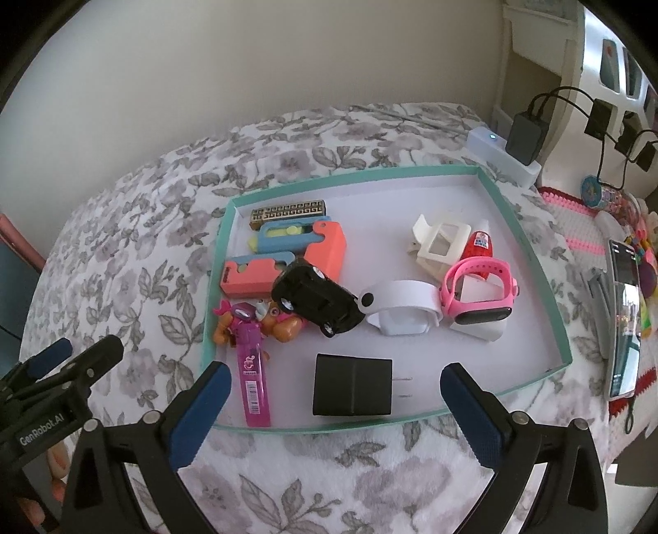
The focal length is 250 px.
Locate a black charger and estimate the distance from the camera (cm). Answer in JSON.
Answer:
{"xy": [351, 387], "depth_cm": 15.3}

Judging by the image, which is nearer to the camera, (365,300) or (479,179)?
(365,300)

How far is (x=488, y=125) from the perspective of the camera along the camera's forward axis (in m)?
0.42

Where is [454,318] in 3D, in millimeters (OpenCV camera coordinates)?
(80, 19, 153)

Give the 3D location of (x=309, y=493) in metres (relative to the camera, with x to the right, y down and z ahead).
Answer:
(-0.018, 0.153, 0.144)

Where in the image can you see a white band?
(400, 313)

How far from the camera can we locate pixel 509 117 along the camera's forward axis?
0.34m

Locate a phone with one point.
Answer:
[626,316]

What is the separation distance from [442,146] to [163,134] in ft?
2.00

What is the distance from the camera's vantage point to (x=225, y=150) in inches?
14.90

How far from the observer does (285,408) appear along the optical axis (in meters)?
0.18

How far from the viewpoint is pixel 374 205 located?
256mm

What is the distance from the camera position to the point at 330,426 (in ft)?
0.53

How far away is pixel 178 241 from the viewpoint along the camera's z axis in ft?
0.94

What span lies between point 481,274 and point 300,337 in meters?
0.16

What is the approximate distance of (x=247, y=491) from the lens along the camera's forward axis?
14.7 centimetres

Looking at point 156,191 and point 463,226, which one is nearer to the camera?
point 463,226

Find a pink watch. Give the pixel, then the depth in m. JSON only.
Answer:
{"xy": [479, 293], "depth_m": 0.168}

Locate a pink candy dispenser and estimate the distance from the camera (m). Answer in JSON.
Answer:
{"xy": [252, 370], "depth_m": 0.169}

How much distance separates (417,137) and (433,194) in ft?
0.45

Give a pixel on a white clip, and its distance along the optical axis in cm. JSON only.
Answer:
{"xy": [438, 243], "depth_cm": 19.7}

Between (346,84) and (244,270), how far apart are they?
1.439 feet

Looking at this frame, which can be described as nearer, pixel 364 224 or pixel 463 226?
pixel 463 226
